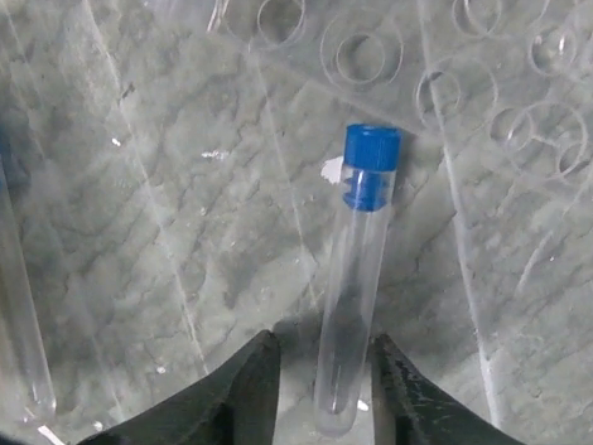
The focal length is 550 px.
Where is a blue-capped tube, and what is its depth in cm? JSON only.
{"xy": [372, 143], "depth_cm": 12.7}
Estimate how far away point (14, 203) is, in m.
0.139
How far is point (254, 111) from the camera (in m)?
0.131
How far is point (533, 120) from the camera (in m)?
0.130
